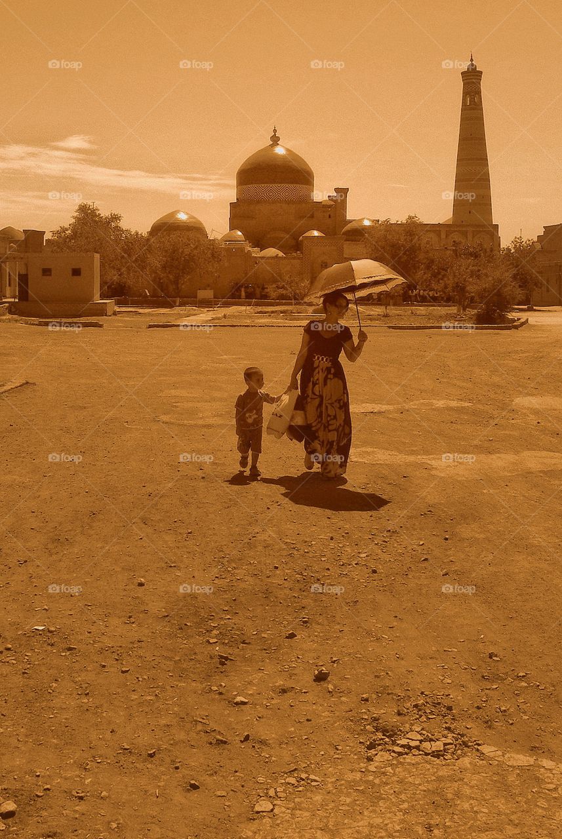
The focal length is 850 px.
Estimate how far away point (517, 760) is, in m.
3.29
